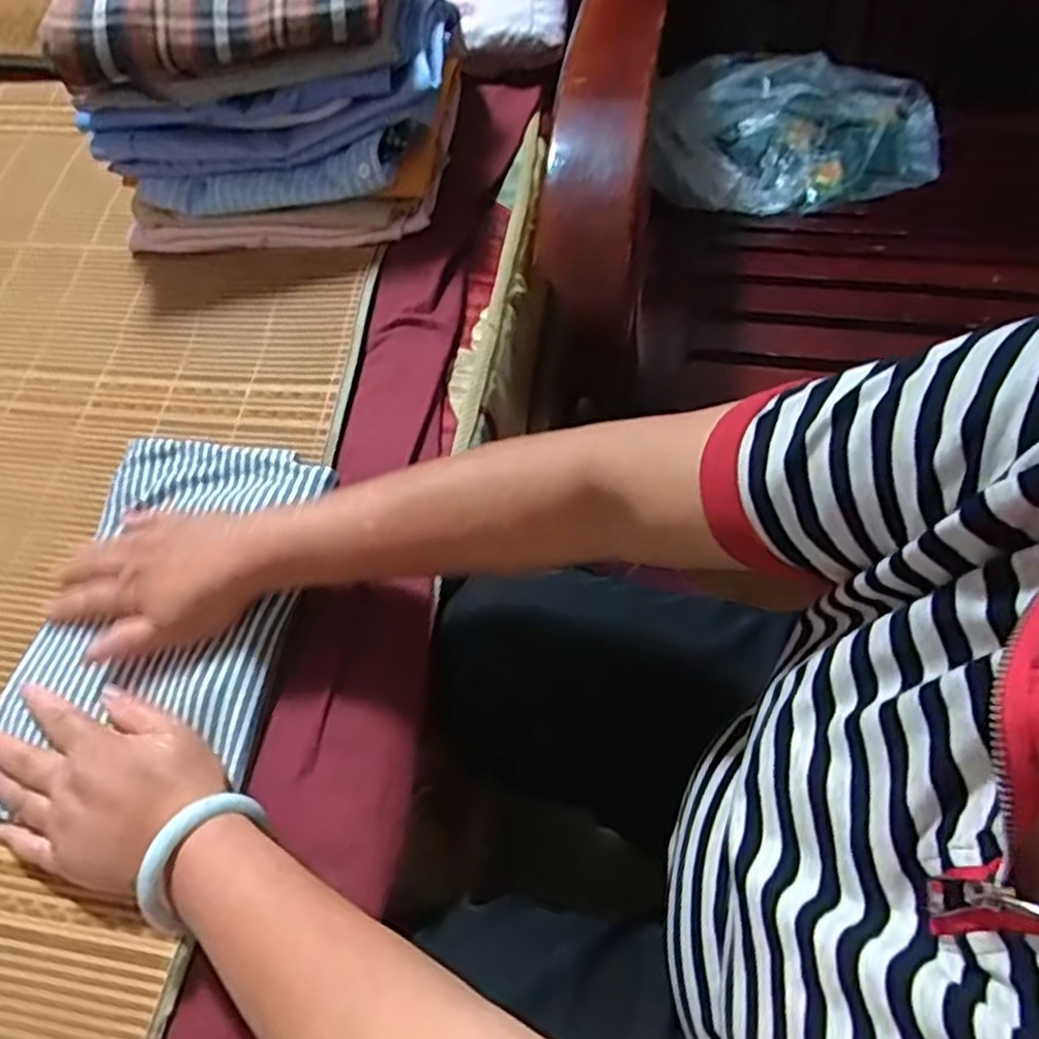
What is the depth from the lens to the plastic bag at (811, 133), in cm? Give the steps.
Edges: (648, 137), (938, 132)
Actual size across the line of sight ≈ 31.4 cm
Apparent size = sqrt((938 - 648)^2 + (137 - 132)^2) = 290 px
Focal length ≈ 760 px
Distance from the camera = focal length * actual size / apparent size = 760 * 31.4 / 290 = 82.3 cm
